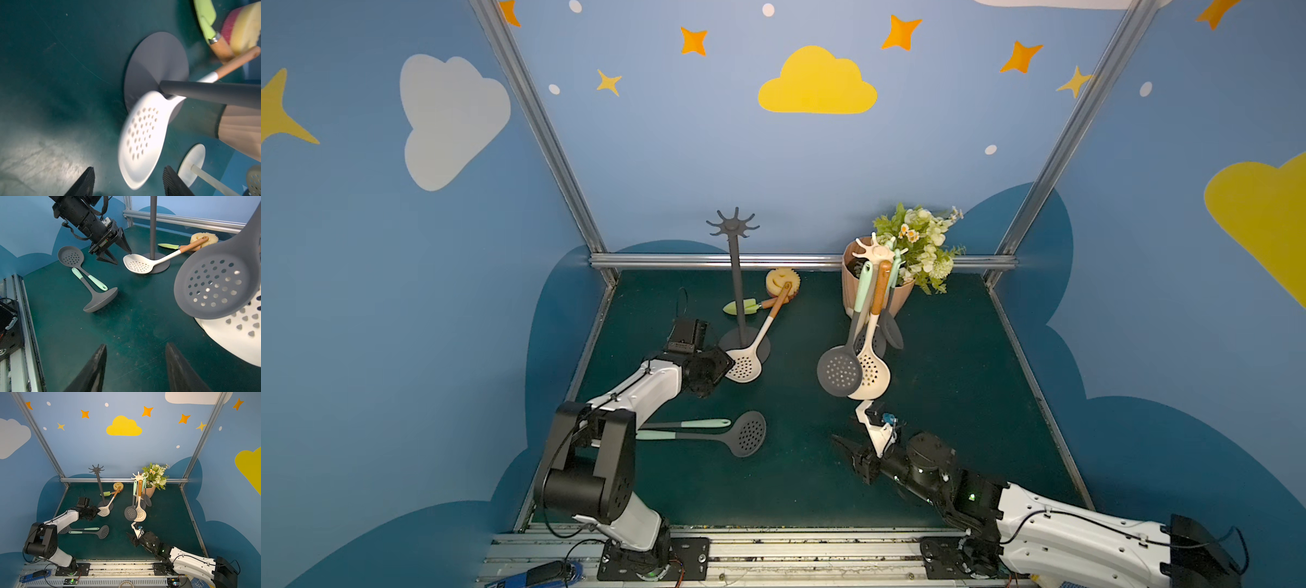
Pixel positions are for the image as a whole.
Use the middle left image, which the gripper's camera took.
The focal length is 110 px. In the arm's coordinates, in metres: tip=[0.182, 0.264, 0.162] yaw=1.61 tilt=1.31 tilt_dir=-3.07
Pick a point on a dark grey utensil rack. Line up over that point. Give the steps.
Dark grey utensil rack: at (153, 226)
Spot straight below the gripper: (145, 387)
Offset right in the image ≈ 0.055 m
Offset up in the image ≈ 0.345 m
Image right, in the arm's axes = (cos(yaw), sin(yaw)) = (cos(1.61), sin(1.61)) = (-0.039, 0.999)
Image up, in the arm's axes = (-sin(yaw), cos(yaw)) = (-0.999, -0.039)
Move = offset right × image right + offset up × image up = 0.055 × (-0.039, 0.999) + 0.345 × (-0.999, -0.039) = (-0.347, 0.041) m
New position = tip + move = (0.182, 0.264) + (-0.347, 0.041) = (-0.165, 0.305) m
Length of the move = √((-0.347)² + 0.041²) = 0.349 m
Lined up before moving (within 0.02 m)? 0.349 ≥ 0.02, so no
